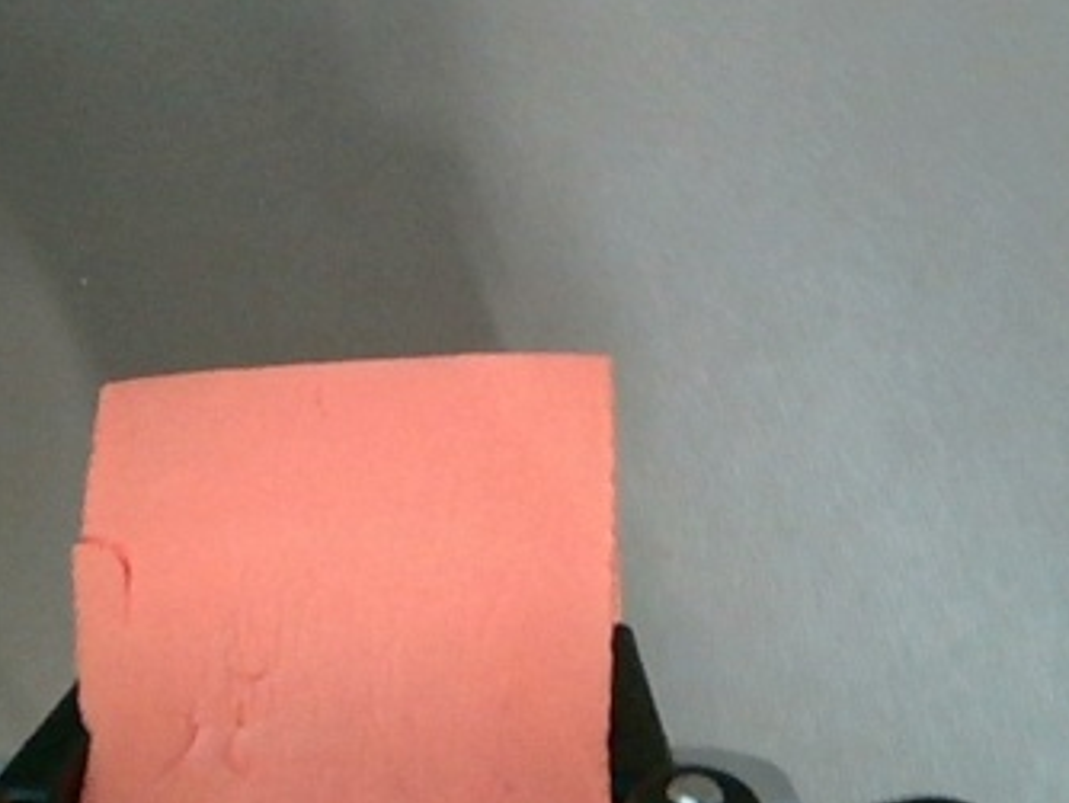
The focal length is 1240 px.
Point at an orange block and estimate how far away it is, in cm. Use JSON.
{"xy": [350, 561], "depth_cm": 14.1}
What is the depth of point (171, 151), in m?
0.242
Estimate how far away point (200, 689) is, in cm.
13.6
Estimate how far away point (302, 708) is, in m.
0.133
